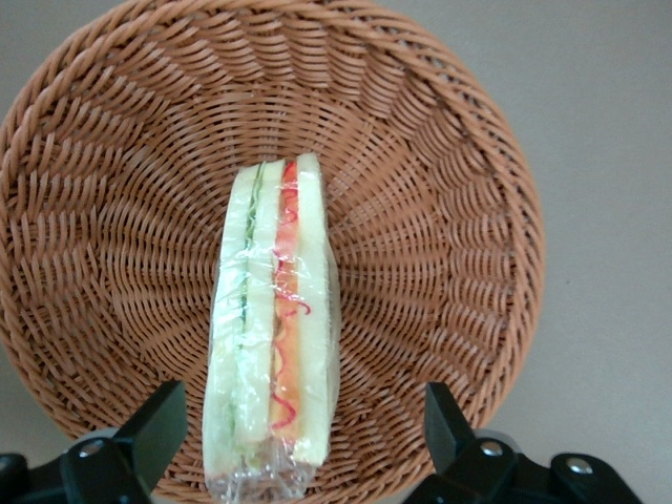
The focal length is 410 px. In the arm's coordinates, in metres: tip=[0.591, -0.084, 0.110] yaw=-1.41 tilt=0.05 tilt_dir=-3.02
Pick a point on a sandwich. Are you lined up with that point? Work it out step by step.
Sandwich: pixel (273, 326)
Where the gripper would land: (308, 387)
Offset right in the picture ≈ -0.015 m
Offset up in the picture ≈ 0.022 m
Picture right, in the arm's axes = (cos(yaw), sin(yaw)) = (cos(-1.41), sin(-1.41)) = (0.160, -0.987)
Picture up, in the arm's axes = (-sin(yaw), cos(yaw)) = (0.987, 0.160)
Move = offset right × picture right + offset up × picture up = -0.015 × (0.160, -0.987) + 0.022 × (0.987, 0.160) = (0.019, 0.018) m
Goal = tip + move = (0.591, -0.084) + (0.019, 0.018) = (0.610, -0.066) m
Distance to move = √(0.019² + 0.018²) = 0.026 m
Lined up (within 0.02 m)? 0.026 ≥ 0.02, so no
